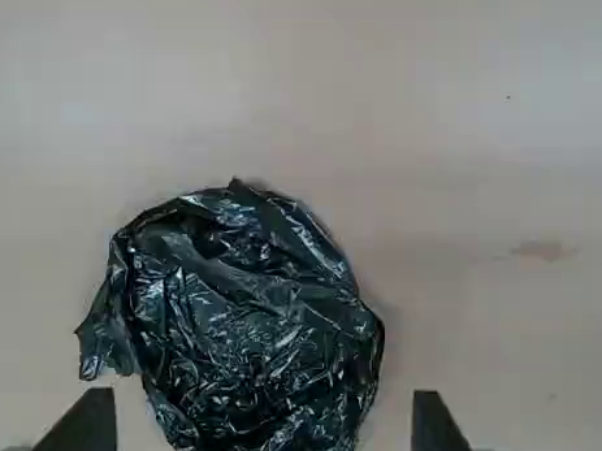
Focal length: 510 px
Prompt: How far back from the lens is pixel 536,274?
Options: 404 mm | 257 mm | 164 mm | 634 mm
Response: 634 mm

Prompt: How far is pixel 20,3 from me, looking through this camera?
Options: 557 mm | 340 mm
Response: 557 mm

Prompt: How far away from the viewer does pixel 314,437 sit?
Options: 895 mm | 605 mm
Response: 605 mm

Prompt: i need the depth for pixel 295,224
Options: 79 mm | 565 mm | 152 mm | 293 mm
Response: 565 mm

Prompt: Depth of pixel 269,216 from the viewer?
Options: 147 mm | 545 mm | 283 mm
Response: 545 mm

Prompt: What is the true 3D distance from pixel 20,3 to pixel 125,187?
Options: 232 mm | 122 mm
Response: 232 mm

